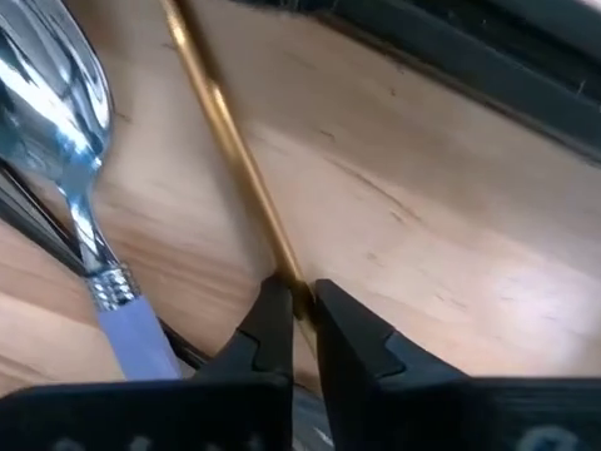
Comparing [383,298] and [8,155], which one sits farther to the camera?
[383,298]

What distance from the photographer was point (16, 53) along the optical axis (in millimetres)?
81

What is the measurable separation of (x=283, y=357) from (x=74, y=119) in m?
0.068

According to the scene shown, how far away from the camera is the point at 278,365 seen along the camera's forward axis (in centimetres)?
6.2

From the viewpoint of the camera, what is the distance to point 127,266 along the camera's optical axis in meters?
0.101

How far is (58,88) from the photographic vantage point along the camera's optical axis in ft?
0.275

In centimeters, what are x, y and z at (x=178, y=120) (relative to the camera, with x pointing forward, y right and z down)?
(9.2, -2.8, -2.4)

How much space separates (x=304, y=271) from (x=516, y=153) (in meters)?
0.060

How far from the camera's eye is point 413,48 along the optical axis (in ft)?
0.298

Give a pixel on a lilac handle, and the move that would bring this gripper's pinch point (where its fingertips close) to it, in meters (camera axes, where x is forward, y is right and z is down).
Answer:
(138, 337), offset (-0.008, -0.045, 0.011)

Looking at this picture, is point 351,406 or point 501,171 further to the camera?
point 501,171

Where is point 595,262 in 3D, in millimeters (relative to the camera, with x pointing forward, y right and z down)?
(114, 80, 10)

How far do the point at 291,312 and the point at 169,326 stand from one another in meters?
0.044

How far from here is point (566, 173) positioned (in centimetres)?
10.5

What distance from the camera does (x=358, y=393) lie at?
0.066 meters

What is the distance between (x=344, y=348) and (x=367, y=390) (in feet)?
0.035

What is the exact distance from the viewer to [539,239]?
0.364ft
